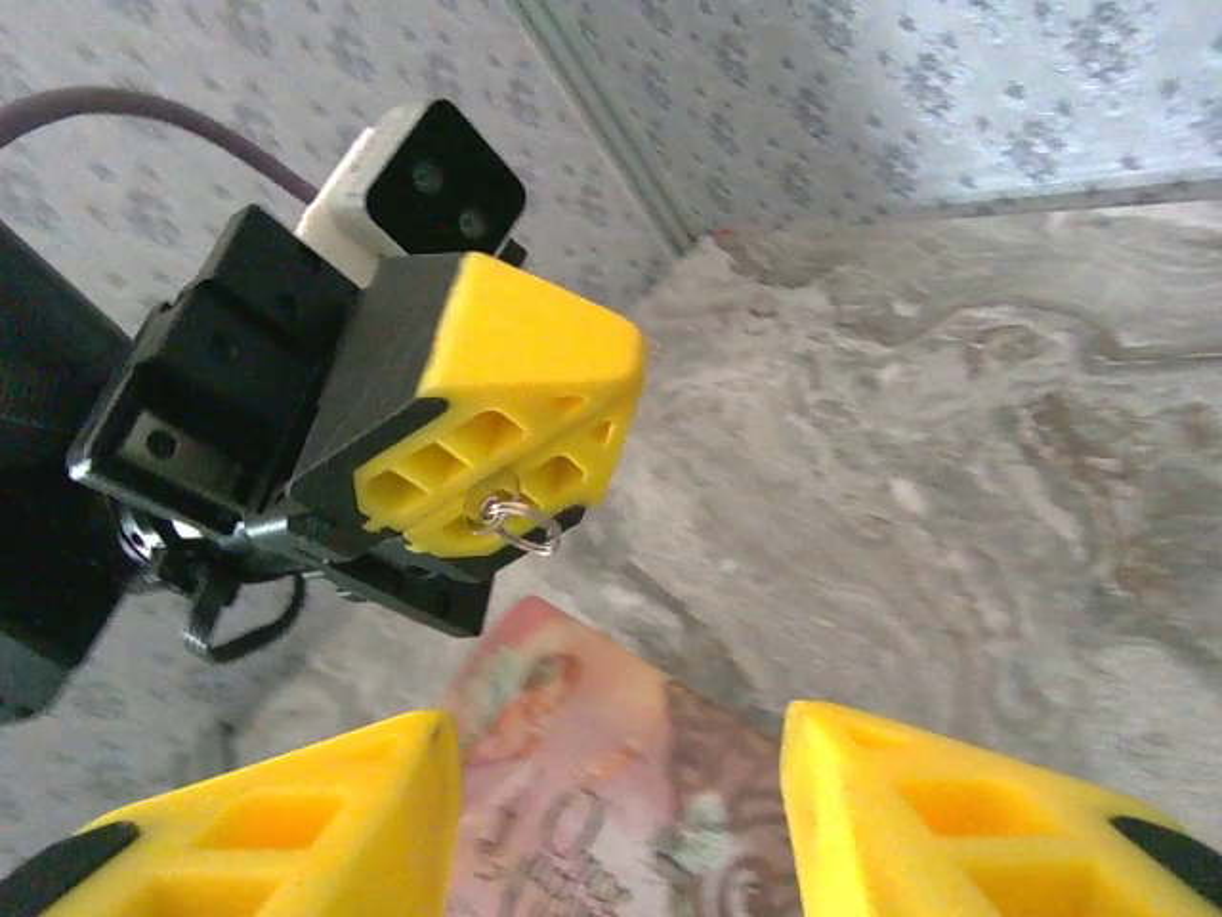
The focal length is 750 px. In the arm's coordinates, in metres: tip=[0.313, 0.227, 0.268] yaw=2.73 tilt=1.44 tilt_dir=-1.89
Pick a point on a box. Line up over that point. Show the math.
Box: at (592, 784)
Going straight down, the gripper lands: below the image
Offset right in the image ≈ -0.118 m
Offset up in the image ≈ 0.118 m
Image right, in the arm's axes = (cos(yaw), sin(yaw)) = (cos(2.73), sin(2.73)) = (-0.916, 0.400)
Image up, in the arm's axes = (-sin(yaw), cos(yaw)) = (-0.400, -0.916)
Move = offset right * image right + offset up * image up = -0.118 * (-0.916, 0.400) + 0.118 * (-0.400, -0.916) = (0.061, -0.155) m
Goal = tip + move = (0.313, 0.227) + (0.061, -0.155) = (0.374, 0.072) m
Length of the move = sqrt(0.061^2 + (-0.155)^2) = 0.167 m
Already lined up (within 0.02 m)? 0.167 >= 0.02, so no
